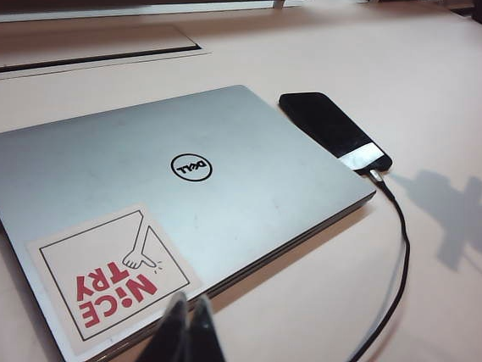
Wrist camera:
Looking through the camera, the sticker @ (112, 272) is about 26.8 cm away.
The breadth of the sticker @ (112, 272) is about 8.9 cm.
